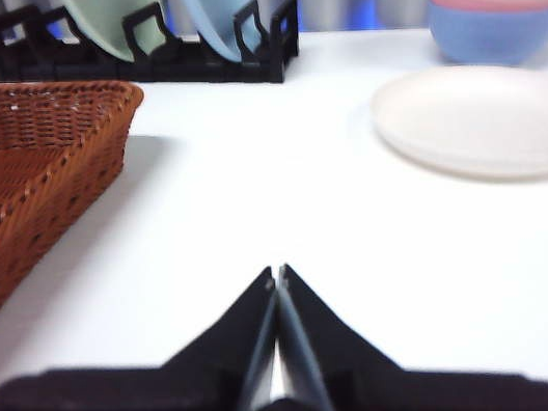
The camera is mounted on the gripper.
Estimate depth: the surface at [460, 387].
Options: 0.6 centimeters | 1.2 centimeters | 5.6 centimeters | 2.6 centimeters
5.6 centimeters
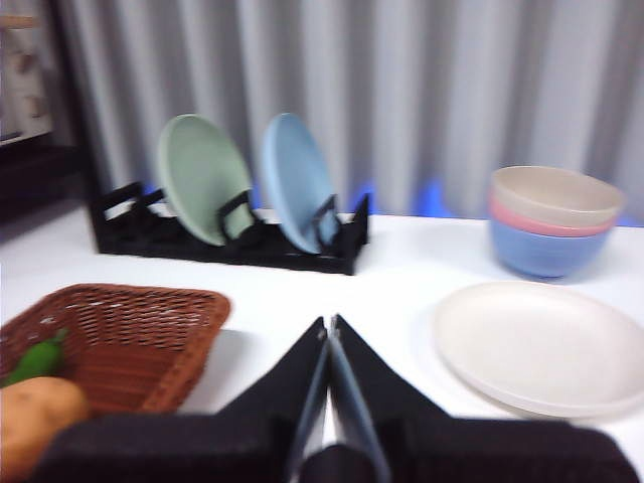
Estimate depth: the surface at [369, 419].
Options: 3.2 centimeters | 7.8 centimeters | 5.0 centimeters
7.8 centimeters
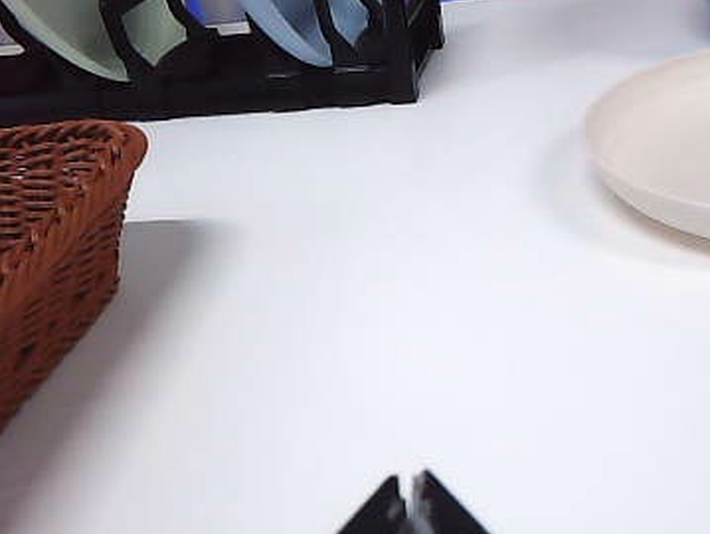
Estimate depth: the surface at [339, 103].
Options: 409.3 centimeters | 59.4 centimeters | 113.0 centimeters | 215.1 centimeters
59.4 centimeters
